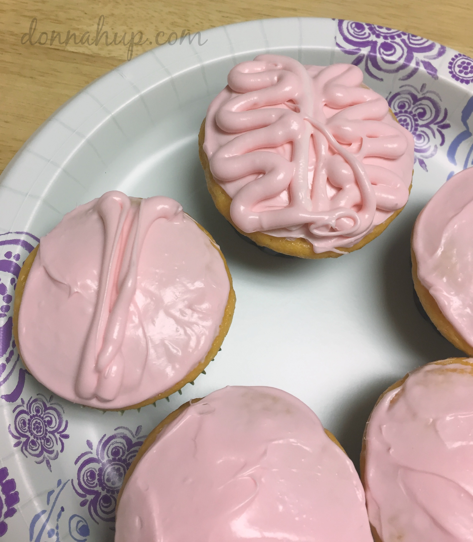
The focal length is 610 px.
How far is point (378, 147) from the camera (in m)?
0.190
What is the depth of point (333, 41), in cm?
21.9
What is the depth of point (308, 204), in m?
0.182
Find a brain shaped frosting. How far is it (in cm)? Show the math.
Position in the image: (307, 152)
Opposite edges: (215, 98), (402, 206)
Apparent span = √((402 − 215)² + (206 − 98)²) = 216 px
Actual span ≈ 6.7 cm
Distance from the camera = focal length × actual span / apparent span = 610 × 6.7 / 216 = 18.9 cm
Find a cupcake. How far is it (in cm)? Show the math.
Position in the image: (122, 303)
Opposite edges: (31, 373), (209, 235)
Apparent span = √((209 − 31)² + (373 − 235)²) = 225 px
Actual span ≈ 6.5 cm
Distance from the camera = focal length × actual span / apparent span = 610 × 6.5 / 225 = 17.6 cm
